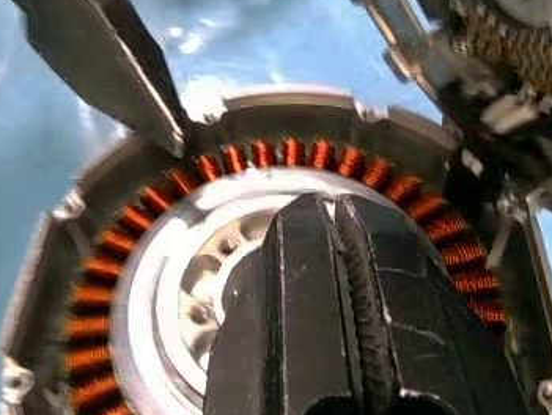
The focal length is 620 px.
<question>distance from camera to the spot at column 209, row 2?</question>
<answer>roughly 8 in</answer>
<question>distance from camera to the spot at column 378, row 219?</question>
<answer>roughly 4 in</answer>
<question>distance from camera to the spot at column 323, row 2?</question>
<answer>roughly 8 in</answer>
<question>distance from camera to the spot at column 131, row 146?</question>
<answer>roughly 5 in</answer>
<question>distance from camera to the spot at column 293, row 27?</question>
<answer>roughly 8 in</answer>
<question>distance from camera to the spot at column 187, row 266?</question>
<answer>roughly 5 in</answer>
